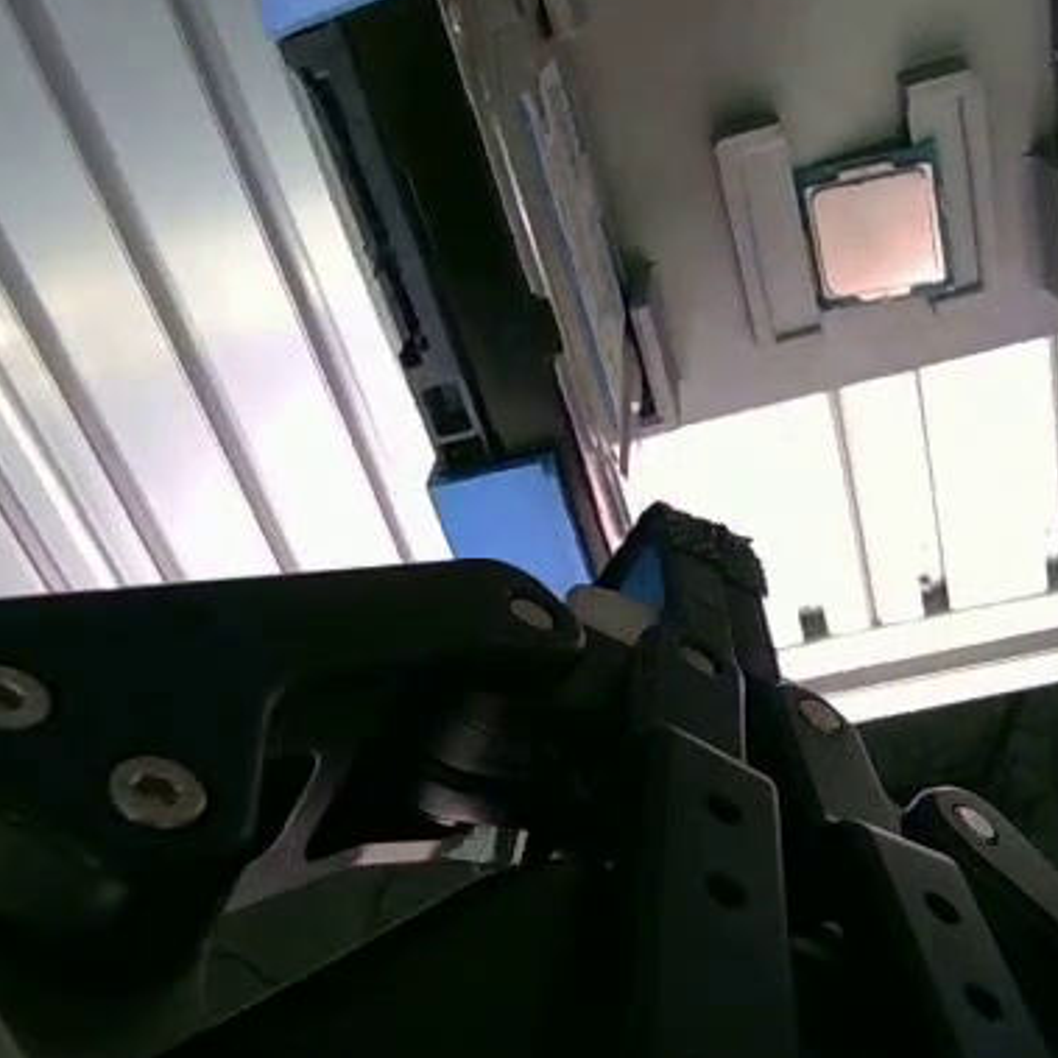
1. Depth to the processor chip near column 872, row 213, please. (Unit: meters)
around 0.281 m
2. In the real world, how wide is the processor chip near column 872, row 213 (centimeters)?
around 3.2 cm
